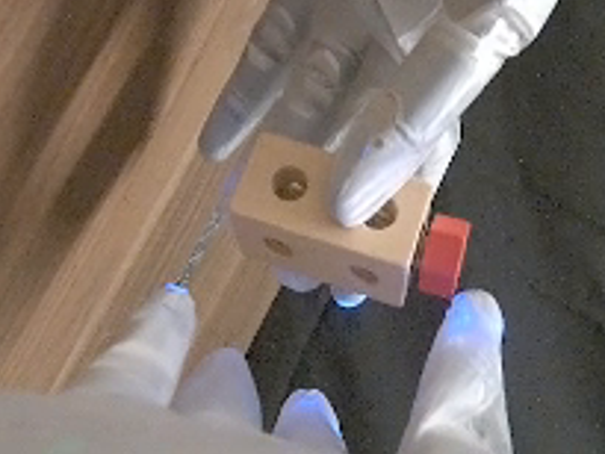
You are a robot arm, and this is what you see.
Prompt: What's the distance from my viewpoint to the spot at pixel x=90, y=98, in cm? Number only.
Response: 28.0

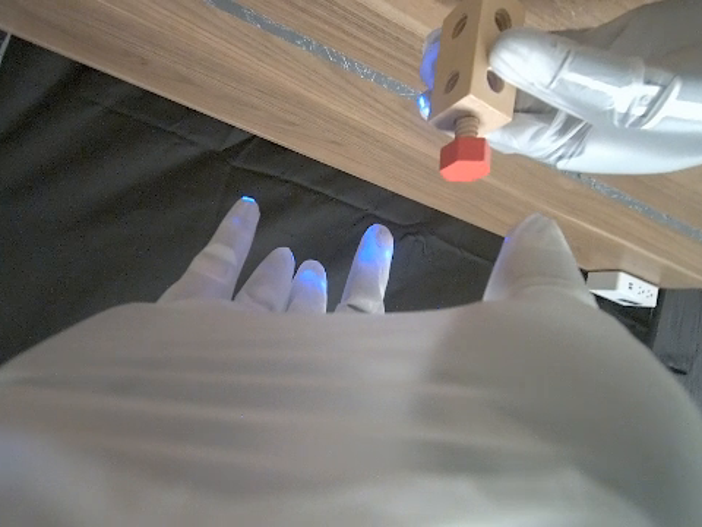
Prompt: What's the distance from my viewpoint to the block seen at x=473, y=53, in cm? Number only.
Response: 16.3

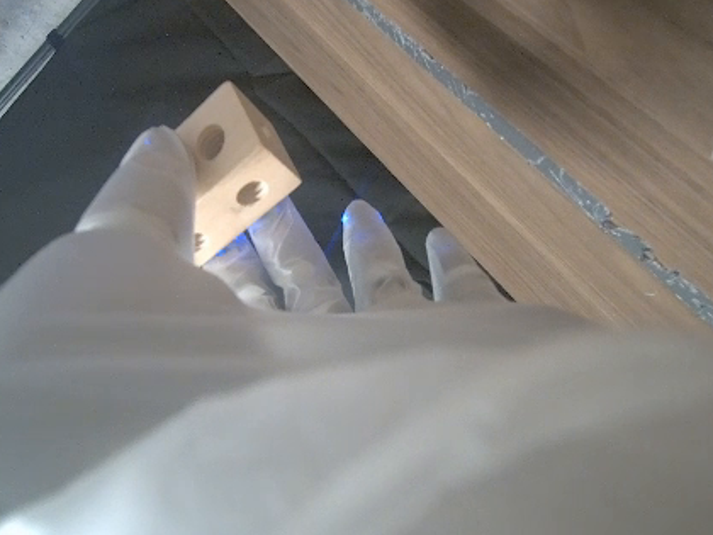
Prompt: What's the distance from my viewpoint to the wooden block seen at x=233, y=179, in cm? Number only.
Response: 11.3

